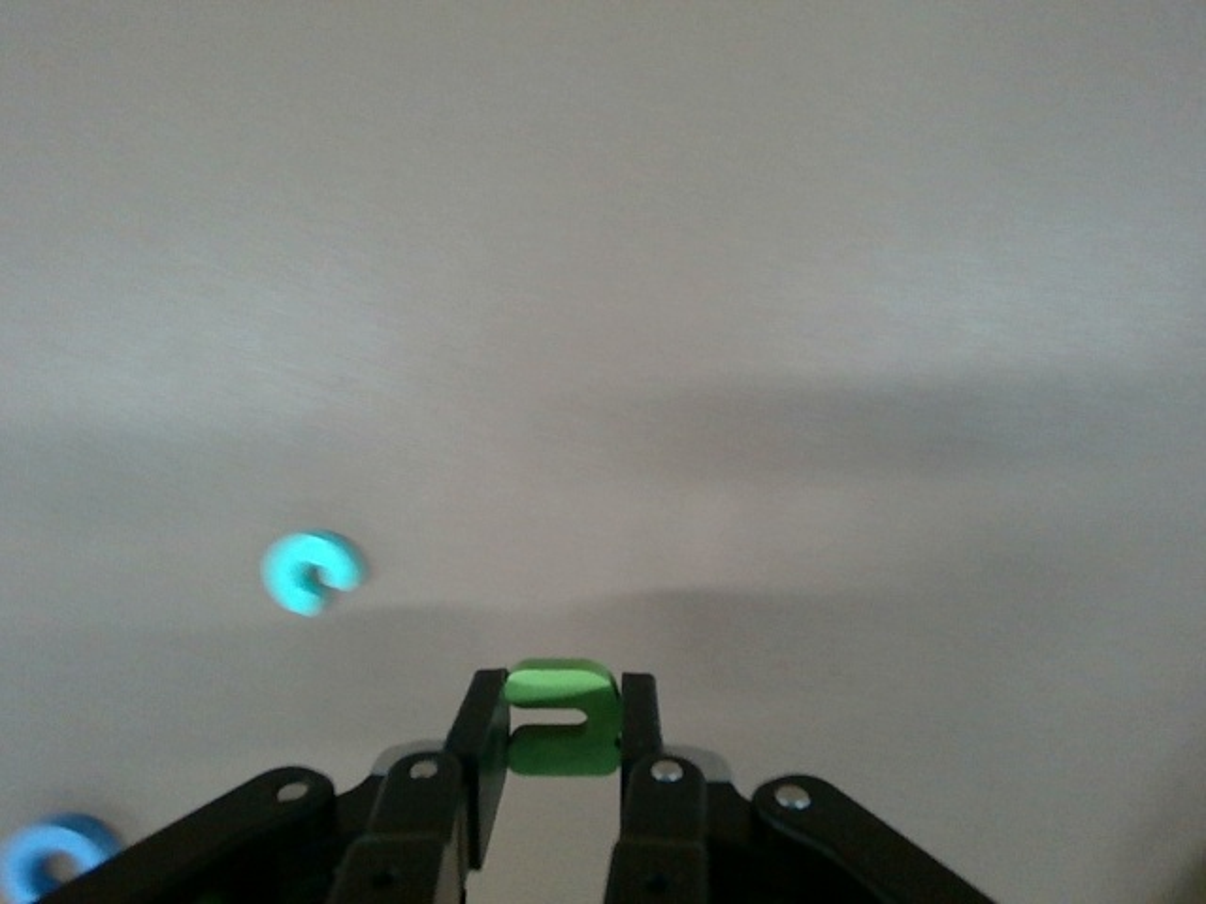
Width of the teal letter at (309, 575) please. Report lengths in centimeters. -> Just about 2.9 centimeters.
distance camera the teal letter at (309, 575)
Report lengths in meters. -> I'd say 0.230 meters.
